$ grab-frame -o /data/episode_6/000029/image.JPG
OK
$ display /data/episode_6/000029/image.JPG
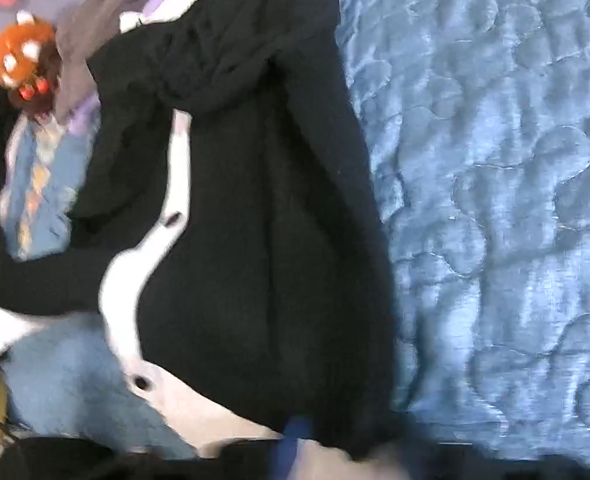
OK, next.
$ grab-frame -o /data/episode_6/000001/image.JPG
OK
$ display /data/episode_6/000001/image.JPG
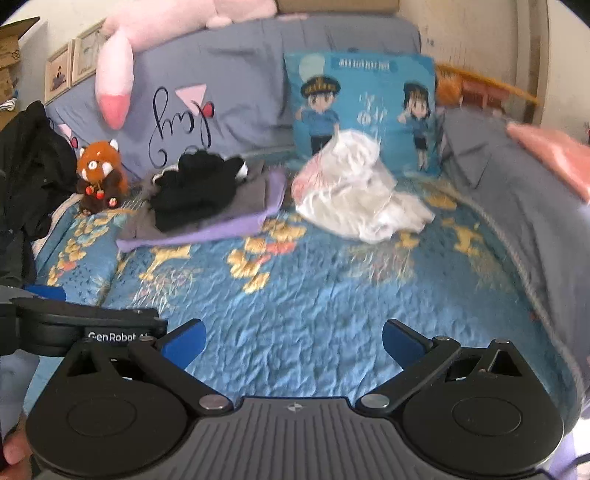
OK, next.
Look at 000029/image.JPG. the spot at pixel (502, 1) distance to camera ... 15 centimeters
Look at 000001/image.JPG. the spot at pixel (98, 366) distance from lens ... 6 centimeters
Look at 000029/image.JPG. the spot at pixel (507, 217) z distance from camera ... 13 centimeters
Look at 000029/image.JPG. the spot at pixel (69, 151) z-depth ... 66 centimeters
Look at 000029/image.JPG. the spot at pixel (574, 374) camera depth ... 11 centimeters
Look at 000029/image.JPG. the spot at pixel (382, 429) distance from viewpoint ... 13 centimeters
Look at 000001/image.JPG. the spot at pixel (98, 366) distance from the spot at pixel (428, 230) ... 53 centimeters
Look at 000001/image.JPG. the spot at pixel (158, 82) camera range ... 65 centimeters
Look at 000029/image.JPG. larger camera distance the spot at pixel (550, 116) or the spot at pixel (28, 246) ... The spot at pixel (28, 246)
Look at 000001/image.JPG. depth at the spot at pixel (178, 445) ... 4 centimeters
